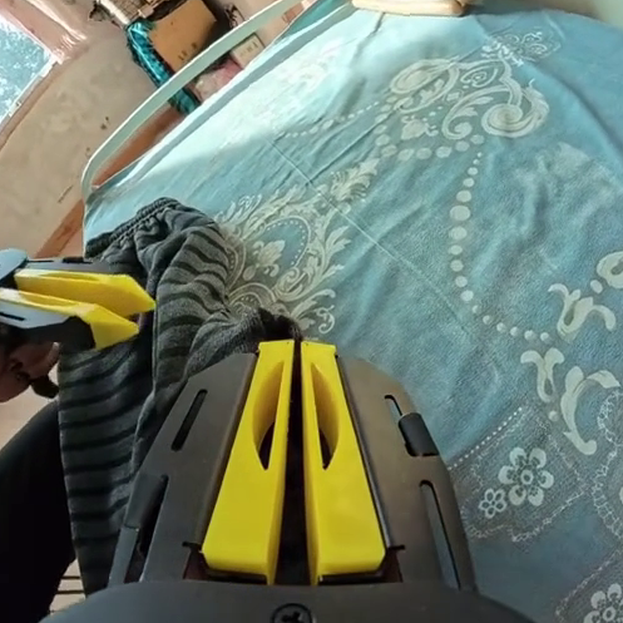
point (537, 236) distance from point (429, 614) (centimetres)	30.5
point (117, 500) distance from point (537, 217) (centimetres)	49.7
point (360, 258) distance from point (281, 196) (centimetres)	17.3
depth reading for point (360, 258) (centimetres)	33.9
